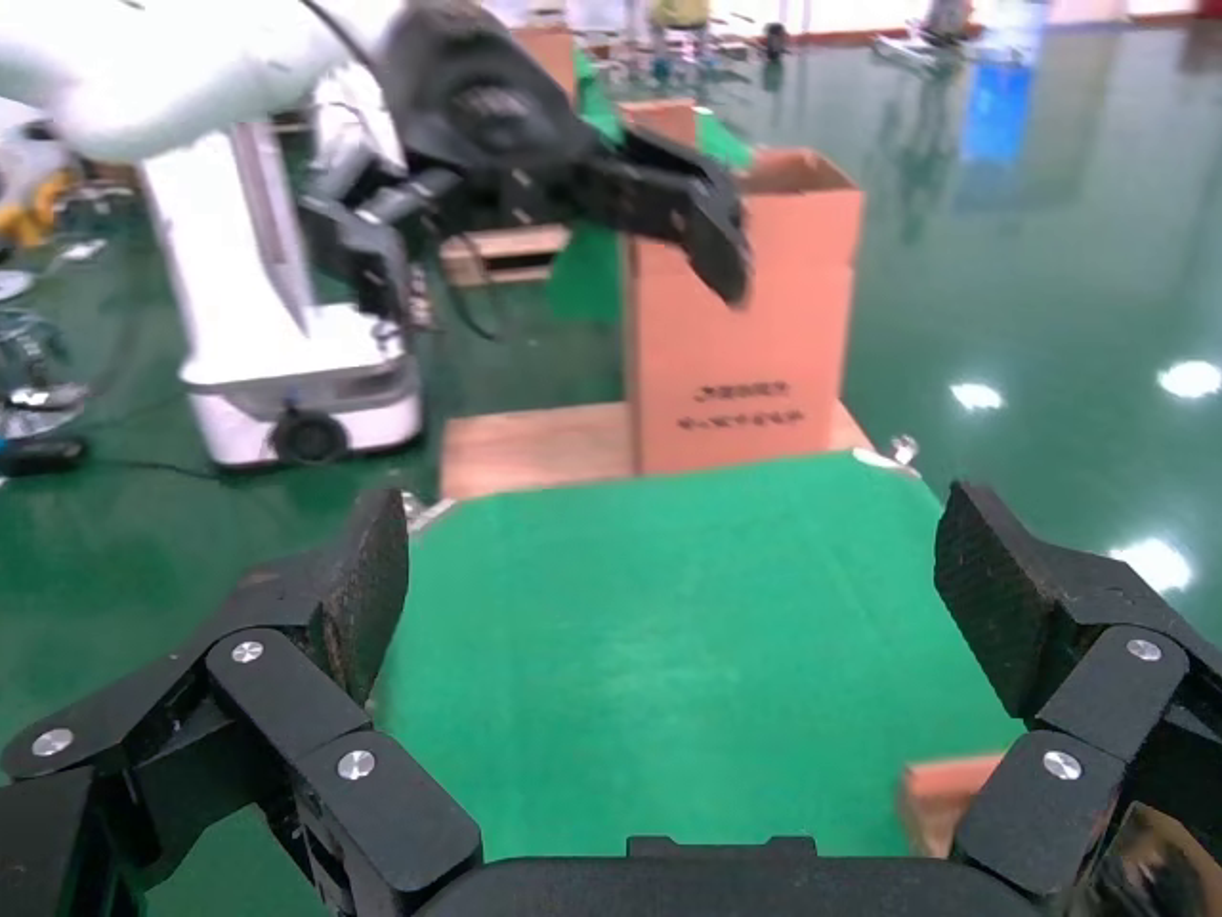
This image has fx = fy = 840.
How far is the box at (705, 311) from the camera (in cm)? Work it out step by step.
Actual size: about 42.7 cm
Endpoints: (627, 311), (848, 311)
Size in the image = 848 - 627 = 221 px
Distance = focal length * actual size / size in the image = 840 * 42.7 / 221 = 162.3 cm
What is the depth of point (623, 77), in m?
4.753
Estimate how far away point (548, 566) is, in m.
0.879
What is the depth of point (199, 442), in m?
2.615
